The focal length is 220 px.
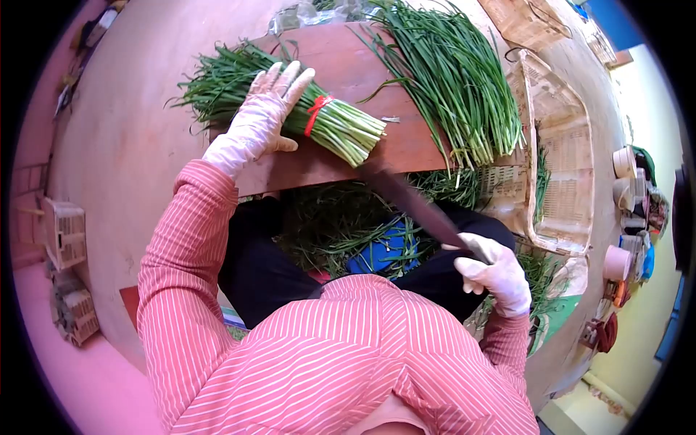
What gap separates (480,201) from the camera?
76.0 centimetres

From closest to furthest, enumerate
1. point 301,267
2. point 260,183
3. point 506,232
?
point 506,232 → point 260,183 → point 301,267

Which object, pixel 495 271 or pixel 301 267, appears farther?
pixel 301 267

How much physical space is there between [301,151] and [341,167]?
8.4 centimetres

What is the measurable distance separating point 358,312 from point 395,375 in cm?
9.2

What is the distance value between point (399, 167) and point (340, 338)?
33.8cm

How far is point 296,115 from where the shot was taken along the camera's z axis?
1.126 feet

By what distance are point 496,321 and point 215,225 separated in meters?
0.452

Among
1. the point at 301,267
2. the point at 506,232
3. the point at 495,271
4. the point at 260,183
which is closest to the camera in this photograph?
the point at 495,271

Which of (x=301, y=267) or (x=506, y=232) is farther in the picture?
(x=301, y=267)

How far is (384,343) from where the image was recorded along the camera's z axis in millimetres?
194

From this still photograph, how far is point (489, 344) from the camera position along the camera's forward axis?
0.922 feet

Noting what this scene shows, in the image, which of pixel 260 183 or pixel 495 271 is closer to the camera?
pixel 495 271

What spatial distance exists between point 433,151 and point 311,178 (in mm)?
262

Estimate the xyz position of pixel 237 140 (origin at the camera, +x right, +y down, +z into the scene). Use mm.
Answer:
(-147, -105, 249)

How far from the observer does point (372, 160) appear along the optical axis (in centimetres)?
42.5

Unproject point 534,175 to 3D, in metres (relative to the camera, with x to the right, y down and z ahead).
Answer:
(0.486, -0.120, 0.431)

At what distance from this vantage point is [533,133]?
16.79 inches

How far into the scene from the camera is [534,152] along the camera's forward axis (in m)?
0.430

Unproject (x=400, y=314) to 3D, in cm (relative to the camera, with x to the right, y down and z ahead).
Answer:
(5.6, 10.6, 23.1)

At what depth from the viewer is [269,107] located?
0.914 feet

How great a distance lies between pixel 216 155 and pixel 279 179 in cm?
18.4

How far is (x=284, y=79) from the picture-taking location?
0.278 meters
